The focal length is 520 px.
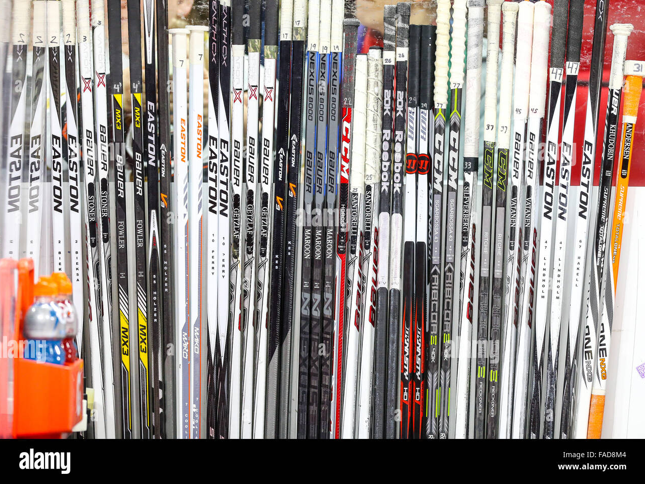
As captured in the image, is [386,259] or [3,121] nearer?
[3,121]

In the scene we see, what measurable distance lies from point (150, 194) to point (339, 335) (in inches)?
34.3

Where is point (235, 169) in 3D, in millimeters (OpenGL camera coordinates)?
(-317, 266, -1912)

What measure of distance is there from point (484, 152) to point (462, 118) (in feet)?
0.49

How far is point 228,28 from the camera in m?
1.87

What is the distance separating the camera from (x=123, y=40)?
75.3 inches

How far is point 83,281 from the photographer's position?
1935 millimetres

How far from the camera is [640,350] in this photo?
2.06 m

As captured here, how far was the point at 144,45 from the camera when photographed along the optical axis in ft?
6.12

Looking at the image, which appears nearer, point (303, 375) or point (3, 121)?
point (3, 121)

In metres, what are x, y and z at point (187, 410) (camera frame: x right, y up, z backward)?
(-0.50, -0.63, -1.96)

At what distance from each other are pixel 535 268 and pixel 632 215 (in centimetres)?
44

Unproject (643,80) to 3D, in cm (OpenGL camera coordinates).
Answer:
(120, 60, -196)

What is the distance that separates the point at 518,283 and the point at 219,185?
3.84 ft

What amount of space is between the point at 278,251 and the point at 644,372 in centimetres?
151

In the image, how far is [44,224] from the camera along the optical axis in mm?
1886

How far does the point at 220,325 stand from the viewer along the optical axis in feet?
6.38

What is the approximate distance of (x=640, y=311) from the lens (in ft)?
6.70

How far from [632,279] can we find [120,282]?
1.96 metres

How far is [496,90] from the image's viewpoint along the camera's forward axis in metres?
1.89
